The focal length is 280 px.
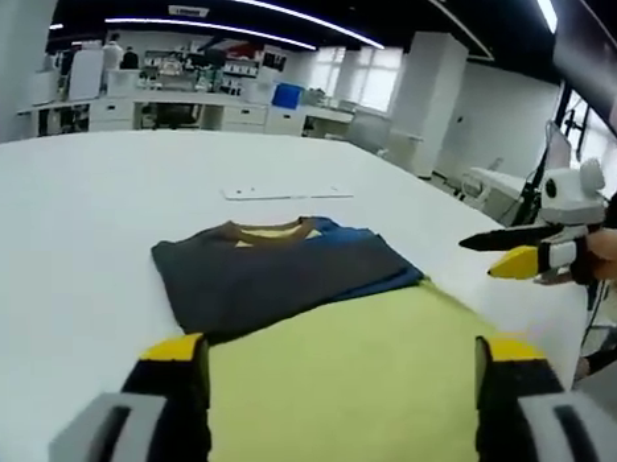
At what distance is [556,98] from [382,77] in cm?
354.2

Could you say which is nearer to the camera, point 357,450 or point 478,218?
point 357,450

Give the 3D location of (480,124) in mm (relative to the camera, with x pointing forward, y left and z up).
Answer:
(4121, -3091, 1951)

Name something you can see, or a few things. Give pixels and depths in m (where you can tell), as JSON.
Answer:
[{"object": "white counter", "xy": [23, 215]}, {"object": "garment", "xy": [280, 275], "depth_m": 0.320}, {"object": "yellow sheet", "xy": [340, 415], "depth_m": 0.184}]

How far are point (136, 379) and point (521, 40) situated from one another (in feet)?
15.896

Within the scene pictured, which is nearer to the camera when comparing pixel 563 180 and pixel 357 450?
pixel 357 450

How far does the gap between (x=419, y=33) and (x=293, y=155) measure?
14.783ft

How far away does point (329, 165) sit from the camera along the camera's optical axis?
838 mm

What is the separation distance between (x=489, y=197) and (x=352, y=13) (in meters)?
4.190

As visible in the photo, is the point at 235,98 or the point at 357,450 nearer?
the point at 357,450

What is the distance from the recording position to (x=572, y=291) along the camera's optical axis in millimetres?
420

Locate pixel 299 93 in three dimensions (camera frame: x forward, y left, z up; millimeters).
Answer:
(2539, 118, 1366)

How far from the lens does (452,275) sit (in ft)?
1.334

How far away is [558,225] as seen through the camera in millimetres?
224

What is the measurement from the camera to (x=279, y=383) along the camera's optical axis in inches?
7.96

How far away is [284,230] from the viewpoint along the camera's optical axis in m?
0.423

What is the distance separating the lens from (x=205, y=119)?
103.13 inches

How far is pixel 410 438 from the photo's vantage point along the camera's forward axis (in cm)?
16.6
